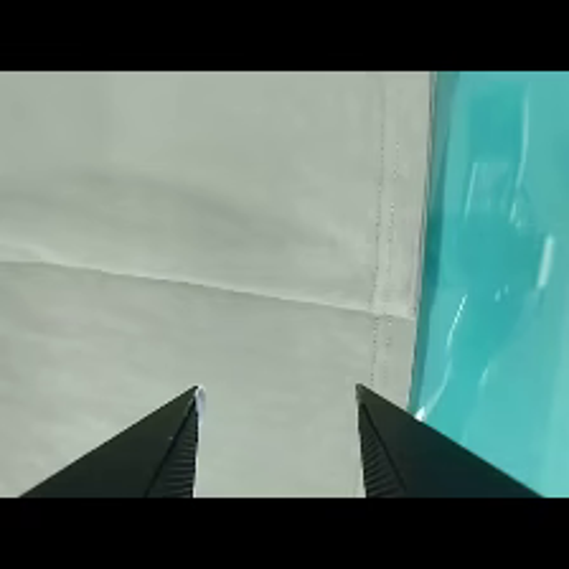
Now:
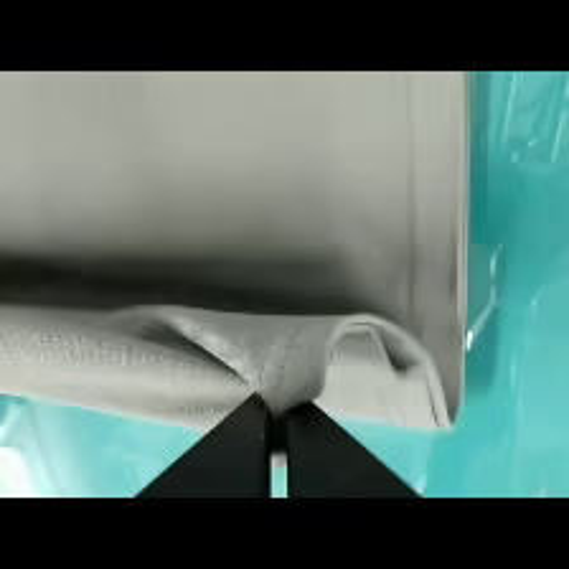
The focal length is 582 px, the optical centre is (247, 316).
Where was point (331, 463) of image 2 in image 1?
on the gripper
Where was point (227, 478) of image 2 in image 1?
on the gripper
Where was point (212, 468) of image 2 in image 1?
on the gripper
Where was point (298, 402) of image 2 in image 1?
on the gripper
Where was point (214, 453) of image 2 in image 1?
on the gripper
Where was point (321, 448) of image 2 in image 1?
on the gripper
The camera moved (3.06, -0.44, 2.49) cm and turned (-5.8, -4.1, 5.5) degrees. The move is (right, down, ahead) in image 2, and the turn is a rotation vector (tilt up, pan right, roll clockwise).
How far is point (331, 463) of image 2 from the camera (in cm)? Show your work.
Match in image 1: it moves with the camera, so can't triangulate
Estimated depth ~ 11.6 cm
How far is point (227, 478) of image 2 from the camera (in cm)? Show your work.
Match in image 1: it moves with the camera, so can't triangulate
Estimated depth ~ 11.1 cm
